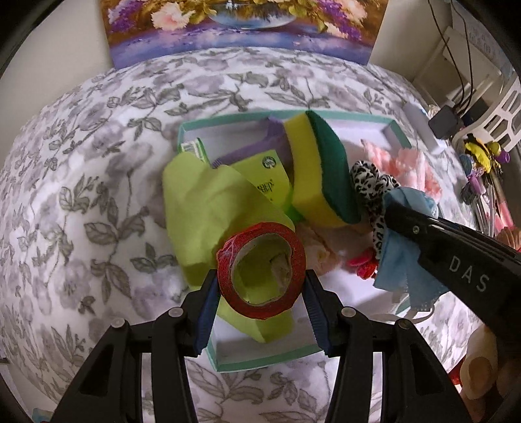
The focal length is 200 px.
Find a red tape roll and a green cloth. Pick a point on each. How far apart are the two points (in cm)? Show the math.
Red tape roll: pixel (227, 256), depth ≈ 11.3 cm
Green cloth: pixel (208, 204), depth ≈ 11.7 cm
Offset in the image plane ≈ 3.2 cm
Depth offset = 11.7 - 11.3 = 0.4 cm
Straight-line distance = √(offset in the image plane² + depth offset²) = √(3.2² + 0.4²) = 3.2 cm
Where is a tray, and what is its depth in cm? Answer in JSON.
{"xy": [232, 351], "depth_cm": 15.0}
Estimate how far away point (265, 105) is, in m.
0.236
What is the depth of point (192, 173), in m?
0.135
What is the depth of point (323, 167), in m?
0.134
